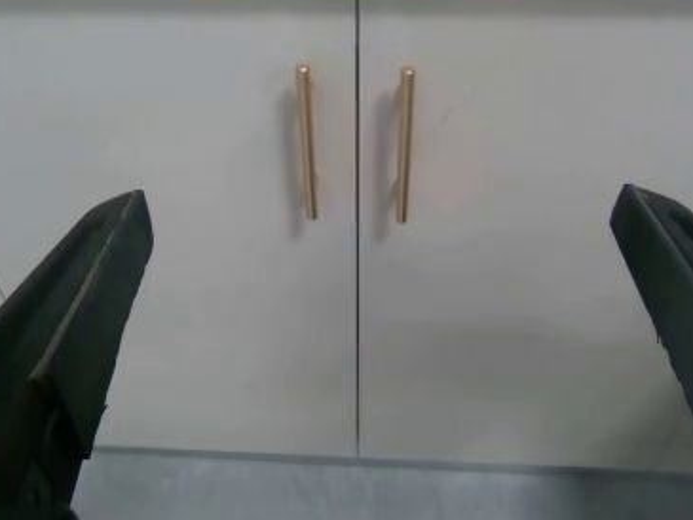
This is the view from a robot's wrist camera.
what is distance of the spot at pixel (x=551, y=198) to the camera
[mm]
It's roughly 592 millimetres from the lens.
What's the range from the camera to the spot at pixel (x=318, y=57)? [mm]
Approximately 503 millimetres.
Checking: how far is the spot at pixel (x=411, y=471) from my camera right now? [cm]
102.2 centimetres.
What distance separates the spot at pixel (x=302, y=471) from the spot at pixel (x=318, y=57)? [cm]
~73.2 centimetres
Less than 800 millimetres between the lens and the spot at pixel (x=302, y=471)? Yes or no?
No
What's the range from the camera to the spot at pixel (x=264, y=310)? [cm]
72.0 centimetres, roughly.
